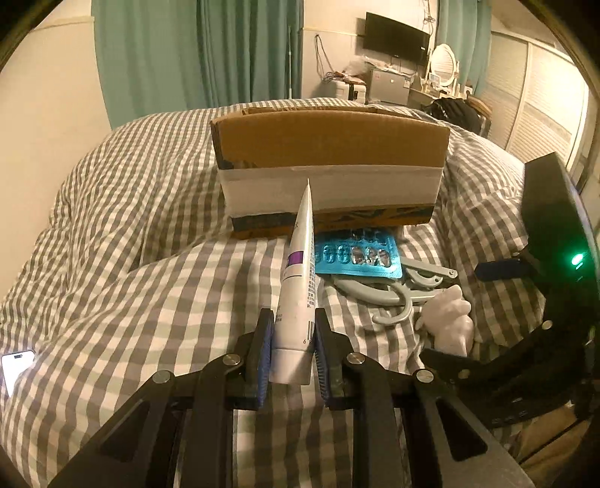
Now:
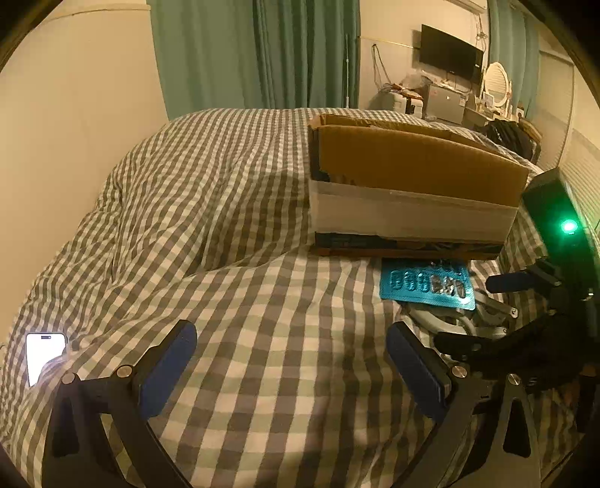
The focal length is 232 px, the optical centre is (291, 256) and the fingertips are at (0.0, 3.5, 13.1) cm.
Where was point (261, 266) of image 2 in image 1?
[183, 254]
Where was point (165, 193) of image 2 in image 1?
[106, 202]
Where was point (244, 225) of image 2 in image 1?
[177, 222]
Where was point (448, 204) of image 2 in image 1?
[360, 172]
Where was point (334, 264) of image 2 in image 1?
[251, 245]
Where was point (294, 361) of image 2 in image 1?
[208, 333]
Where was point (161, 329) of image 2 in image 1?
[103, 320]
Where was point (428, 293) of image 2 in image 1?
[348, 264]
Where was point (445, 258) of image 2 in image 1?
[368, 227]
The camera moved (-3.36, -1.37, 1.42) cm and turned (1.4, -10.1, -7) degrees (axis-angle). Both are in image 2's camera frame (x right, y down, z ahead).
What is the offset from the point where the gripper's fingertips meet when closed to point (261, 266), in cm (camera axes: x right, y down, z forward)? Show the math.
Same point in image 1: (183, 254)
Lens distortion: too large to triangulate
Depth ≈ 17.5 cm
Right of the camera = (x − centre x) × depth / focal length = (261 − 291) × 17.5 / 232 = -2.3 cm
Down from the camera = (y − centre y) × depth / focal length = (266 − 256) × 17.5 / 232 = 0.8 cm
Offset = (right, down, depth) − fingertips = (-2.3, 0.8, 17.5) − (0.0, 3.5, 13.1) = (-2.3, -2.7, 4.4) cm
Would closing now pinch that exact spot? no
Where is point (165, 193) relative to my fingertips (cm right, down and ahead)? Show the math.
Same point in image 1: (106, 202)
Lens distortion: too large to triangulate
Depth ≈ 27.4 cm
Right of the camera ≈ -17.3 cm
Down from the camera ≈ -8.7 cm
Offset = (right, down, depth) − fingertips = (-17.3, -8.7, 27.4) − (0.0, 3.5, 13.1) = (-17.3, -12.2, 14.3) cm
Would closing now pinch that exact spot? no
